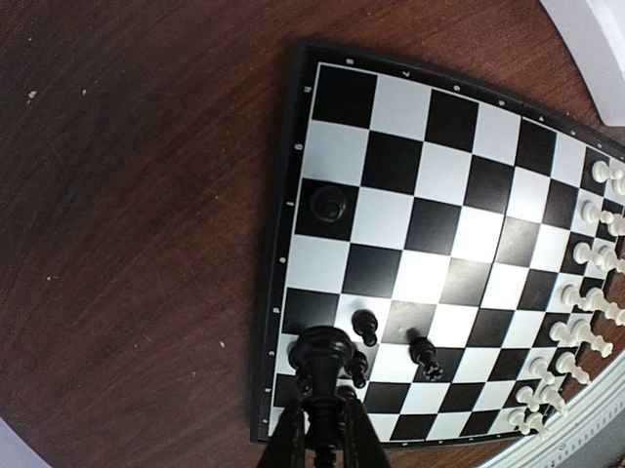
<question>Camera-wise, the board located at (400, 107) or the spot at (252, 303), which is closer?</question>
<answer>Measured from the camera, the closer of the board located at (400, 107) and the spot at (252, 303) is the board located at (400, 107).</answer>
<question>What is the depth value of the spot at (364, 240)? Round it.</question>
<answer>Measured from the camera, the spot at (364, 240) is 7 inches away.</answer>
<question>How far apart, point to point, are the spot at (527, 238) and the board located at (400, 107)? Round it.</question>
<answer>The estimated distance from the board located at (400, 107) to the spot at (527, 238) is 5 inches.</answer>
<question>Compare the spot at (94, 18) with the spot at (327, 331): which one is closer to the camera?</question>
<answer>Of the spot at (94, 18) and the spot at (327, 331), nearest the camera position is the spot at (327, 331).</answer>
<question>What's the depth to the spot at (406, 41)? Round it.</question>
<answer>The distance from the camera to the spot at (406, 41) is 7 inches.</answer>
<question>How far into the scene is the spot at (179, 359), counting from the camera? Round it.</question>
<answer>In this image, the depth of the spot at (179, 359) is roughly 9 inches.</answer>
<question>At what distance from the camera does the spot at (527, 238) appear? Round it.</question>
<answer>Measured from the camera, the spot at (527, 238) is 7 inches away.</answer>
